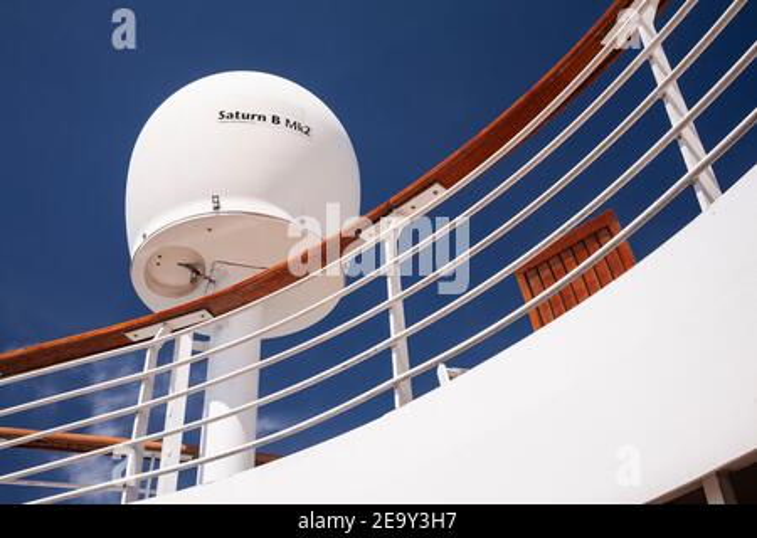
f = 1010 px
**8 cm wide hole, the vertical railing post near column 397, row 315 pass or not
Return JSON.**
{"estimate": true}

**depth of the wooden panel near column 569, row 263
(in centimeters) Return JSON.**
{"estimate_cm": 494.2}

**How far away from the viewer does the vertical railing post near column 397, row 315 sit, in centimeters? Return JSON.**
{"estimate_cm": 414.5}

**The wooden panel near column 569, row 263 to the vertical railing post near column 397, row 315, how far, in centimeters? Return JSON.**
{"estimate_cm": 119.0}

